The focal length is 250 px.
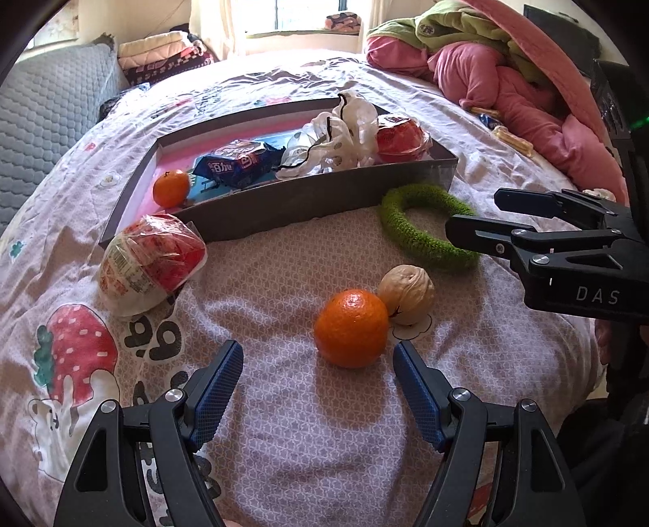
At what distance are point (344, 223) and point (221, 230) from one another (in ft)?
0.285

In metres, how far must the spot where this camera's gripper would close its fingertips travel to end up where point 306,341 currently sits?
0.007

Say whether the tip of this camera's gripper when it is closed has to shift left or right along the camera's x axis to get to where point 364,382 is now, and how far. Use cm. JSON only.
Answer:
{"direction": "right", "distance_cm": 2.2}

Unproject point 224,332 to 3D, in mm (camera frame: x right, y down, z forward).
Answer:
(-53, 30, 129)

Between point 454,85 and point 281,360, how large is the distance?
77.2cm

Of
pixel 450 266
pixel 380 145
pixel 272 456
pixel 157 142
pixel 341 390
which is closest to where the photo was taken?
pixel 272 456

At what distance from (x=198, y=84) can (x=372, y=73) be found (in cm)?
52.7

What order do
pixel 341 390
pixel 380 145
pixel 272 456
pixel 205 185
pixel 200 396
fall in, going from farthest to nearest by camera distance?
pixel 205 185
pixel 380 145
pixel 341 390
pixel 272 456
pixel 200 396

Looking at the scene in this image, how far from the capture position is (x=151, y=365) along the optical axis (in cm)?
10.8

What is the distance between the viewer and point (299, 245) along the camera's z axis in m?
0.162

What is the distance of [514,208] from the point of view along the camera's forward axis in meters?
0.147

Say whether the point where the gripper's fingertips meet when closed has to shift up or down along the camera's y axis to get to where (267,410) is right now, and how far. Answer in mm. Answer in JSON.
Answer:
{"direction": "down", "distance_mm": 30}

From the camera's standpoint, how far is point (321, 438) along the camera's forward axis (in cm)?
9.9

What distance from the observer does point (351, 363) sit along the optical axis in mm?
110

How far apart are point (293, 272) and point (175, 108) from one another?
55.5cm

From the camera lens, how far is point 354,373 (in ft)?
0.391

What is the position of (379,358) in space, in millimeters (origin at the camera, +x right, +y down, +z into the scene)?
(30, 42, 124)

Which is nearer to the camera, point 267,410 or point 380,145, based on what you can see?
point 267,410

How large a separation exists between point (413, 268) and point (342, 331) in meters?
0.057

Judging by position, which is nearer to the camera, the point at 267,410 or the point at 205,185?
the point at 267,410

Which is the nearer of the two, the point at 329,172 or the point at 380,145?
the point at 329,172

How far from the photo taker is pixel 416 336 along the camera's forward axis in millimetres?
132

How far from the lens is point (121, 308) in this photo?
0.358 feet

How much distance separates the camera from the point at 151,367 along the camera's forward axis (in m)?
0.108

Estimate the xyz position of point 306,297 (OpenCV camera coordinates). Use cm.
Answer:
(-0.8, 1.1, 14.3)

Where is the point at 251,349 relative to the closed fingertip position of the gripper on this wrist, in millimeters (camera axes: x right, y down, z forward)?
(-37, 3, -3)

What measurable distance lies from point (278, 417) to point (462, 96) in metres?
0.779
